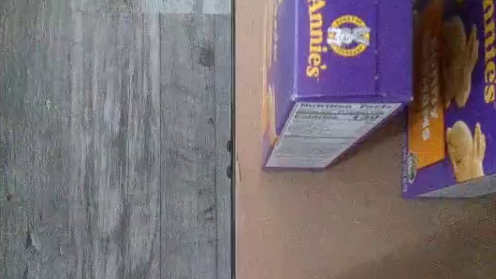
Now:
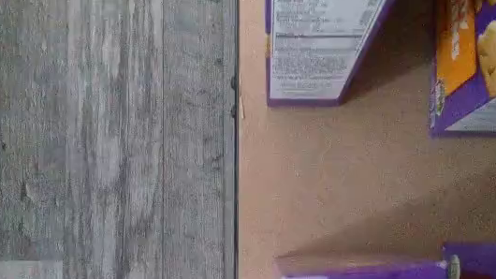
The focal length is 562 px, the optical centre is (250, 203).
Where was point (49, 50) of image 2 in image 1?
[53, 108]
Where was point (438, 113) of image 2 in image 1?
[410, 181]
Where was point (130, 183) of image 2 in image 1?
[130, 231]
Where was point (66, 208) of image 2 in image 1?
[70, 255]
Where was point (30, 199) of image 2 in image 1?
[35, 248]
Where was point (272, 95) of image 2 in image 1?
[269, 164]
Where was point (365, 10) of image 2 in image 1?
[361, 126]
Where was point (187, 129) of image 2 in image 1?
[183, 182]
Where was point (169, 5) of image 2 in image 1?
[166, 68]
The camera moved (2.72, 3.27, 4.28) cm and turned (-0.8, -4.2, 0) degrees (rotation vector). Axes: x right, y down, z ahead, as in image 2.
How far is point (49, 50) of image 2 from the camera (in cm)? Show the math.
In image 1: (53, 108)
Lens distortion: small
Corrected for the turn = (53, 108) rotated by (0.8, 4.2, 0) degrees = (98, 102)
Shift in y = 102 - 50 = 52 px
Pixels from centre = 102 - 203 = -101 px
Depth = (focal length · move down - pixels from centre · move ahead) / shift = (562 · 3.27 - (-101) · 4.28) / 52 = (1837.74 - (-432.28)) / 52 = 2270.02 / 52 = 43.7 cm
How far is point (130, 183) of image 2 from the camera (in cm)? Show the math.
In image 1: (130, 231)
Lens distortion: small
Corrected for the turn = (130, 231) rotated by (0.8, 4.2, 0) degrees = (173, 223)
Shift in x = 173 - 130 = 43 px
Pixels from centre = 173 - 250 = -77 px
Depth = (focal length · move right - pixels from centre · move ahead) / shift = (562 · 2.72 - (-77) · 4.28) / 43 = (1528.64 - (-329.56)) / 43 = 1858.2 / 43 = 43.2 cm
